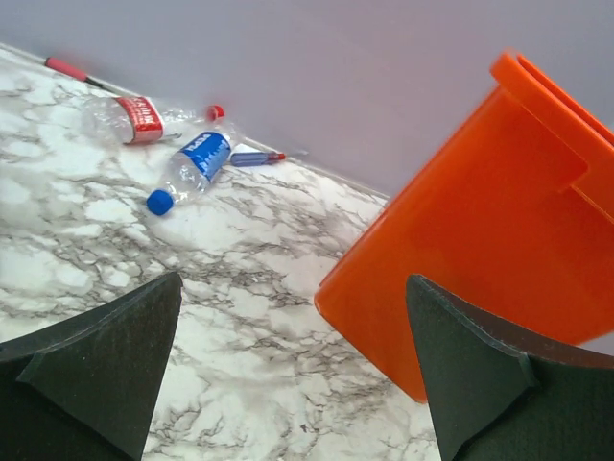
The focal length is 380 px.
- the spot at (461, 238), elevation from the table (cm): 23.4
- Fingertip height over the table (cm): 28.8
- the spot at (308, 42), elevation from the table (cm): 20.8
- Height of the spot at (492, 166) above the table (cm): 30.8
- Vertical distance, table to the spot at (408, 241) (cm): 18.8
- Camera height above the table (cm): 39.4
